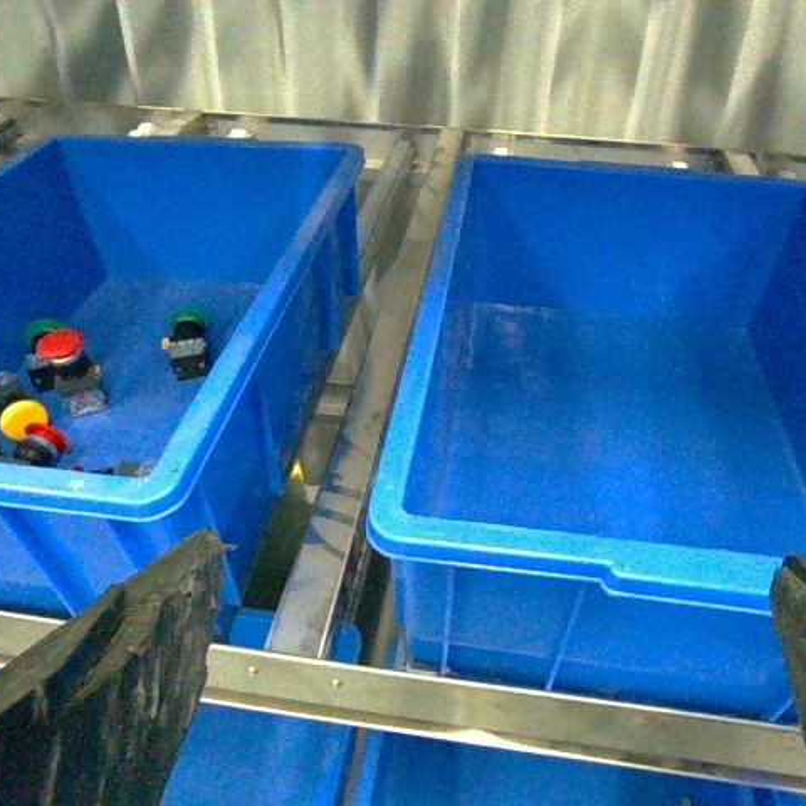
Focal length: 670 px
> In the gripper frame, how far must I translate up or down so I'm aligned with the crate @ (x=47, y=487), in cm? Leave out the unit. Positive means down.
13.3
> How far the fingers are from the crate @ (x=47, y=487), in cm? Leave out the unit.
31.5
